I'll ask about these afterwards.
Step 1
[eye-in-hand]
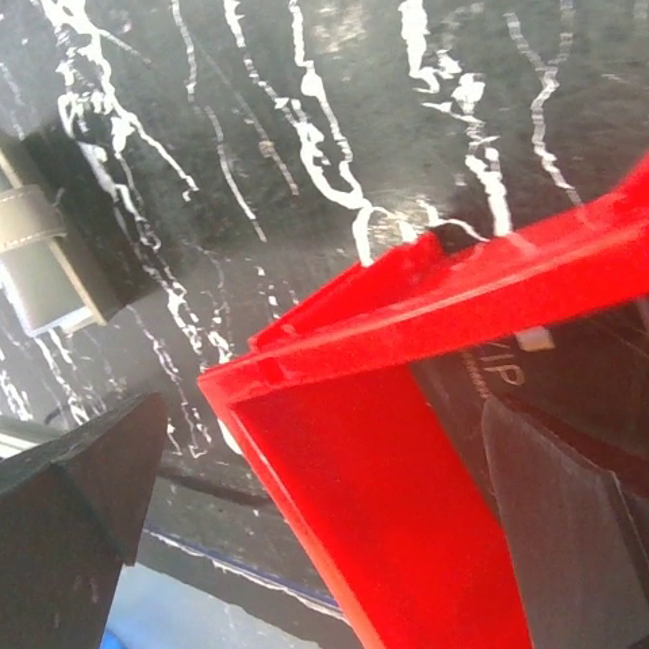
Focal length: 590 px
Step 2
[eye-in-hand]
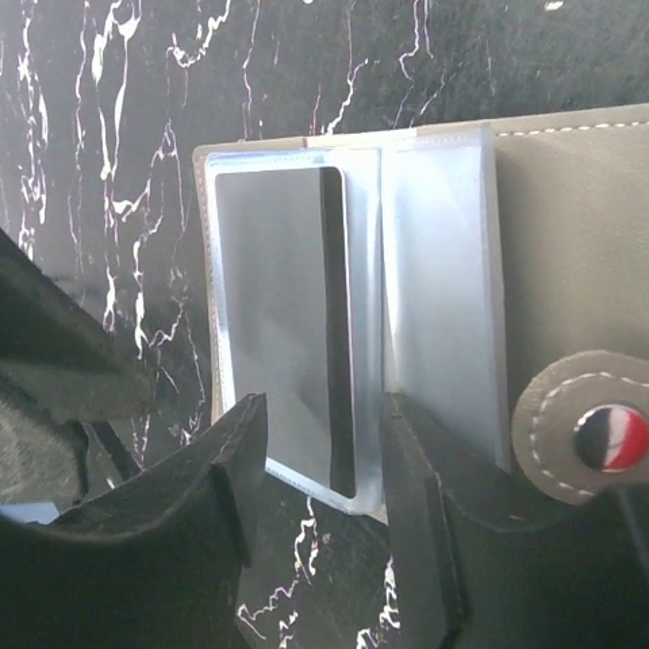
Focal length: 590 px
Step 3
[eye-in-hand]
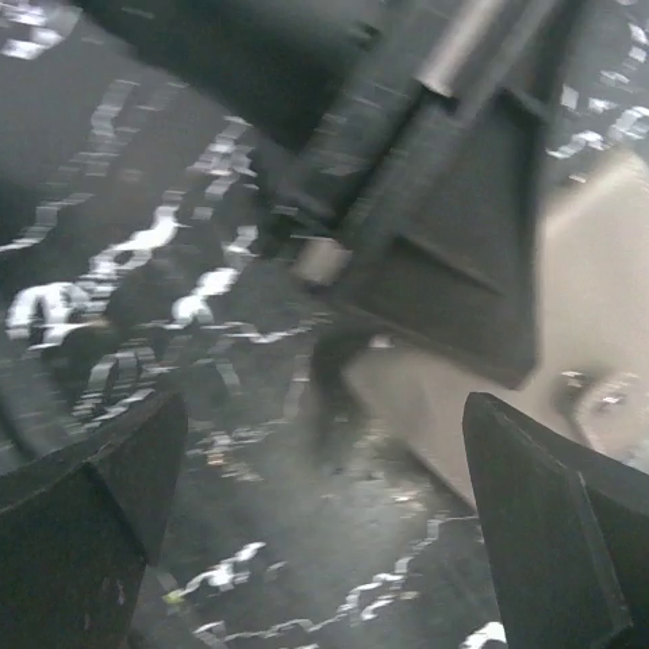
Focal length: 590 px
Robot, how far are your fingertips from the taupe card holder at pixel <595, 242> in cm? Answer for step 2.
7.5 cm in a straight line.
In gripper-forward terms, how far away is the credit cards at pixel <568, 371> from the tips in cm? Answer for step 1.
Around 1.1 cm forward.
